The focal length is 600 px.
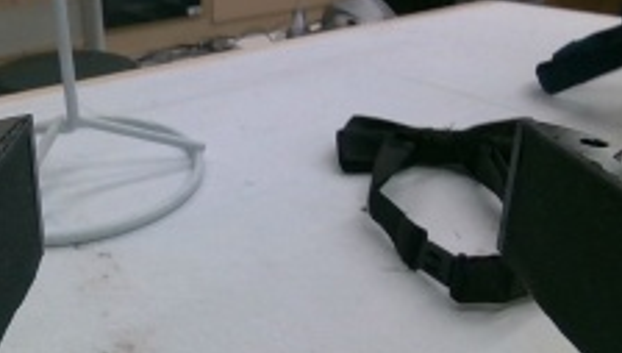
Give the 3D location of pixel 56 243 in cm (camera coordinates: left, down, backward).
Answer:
(10.3, 2.8, -23.6)

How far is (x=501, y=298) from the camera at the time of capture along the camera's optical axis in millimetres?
219

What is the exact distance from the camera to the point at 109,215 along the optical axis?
10.19 inches

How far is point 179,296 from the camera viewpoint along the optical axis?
8.48 inches

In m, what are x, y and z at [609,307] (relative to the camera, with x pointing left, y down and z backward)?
(-0.037, 0.016, -0.085)

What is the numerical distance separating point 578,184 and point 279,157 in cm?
24.0

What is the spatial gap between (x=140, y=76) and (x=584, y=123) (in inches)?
11.66

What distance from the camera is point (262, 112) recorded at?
0.381m

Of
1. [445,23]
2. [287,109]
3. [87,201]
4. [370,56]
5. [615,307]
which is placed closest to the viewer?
[615,307]

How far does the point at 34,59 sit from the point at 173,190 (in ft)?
3.649

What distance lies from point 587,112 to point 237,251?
261 millimetres

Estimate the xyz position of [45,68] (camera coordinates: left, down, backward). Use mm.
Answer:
(552, -224, -1177)

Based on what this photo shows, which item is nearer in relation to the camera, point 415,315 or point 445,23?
point 415,315

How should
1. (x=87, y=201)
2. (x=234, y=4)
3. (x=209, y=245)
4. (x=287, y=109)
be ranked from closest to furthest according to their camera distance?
1. (x=209, y=245)
2. (x=87, y=201)
3. (x=287, y=109)
4. (x=234, y=4)

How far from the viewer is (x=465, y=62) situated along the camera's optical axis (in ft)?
1.622

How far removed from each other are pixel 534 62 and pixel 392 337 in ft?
1.169

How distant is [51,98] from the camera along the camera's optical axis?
390mm

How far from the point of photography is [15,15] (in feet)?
5.533

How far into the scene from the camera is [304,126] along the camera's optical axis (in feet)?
1.187

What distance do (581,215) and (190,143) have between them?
25.3 centimetres

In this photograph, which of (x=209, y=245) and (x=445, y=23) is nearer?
(x=209, y=245)

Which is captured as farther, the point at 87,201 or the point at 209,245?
the point at 87,201

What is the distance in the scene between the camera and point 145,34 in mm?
2823
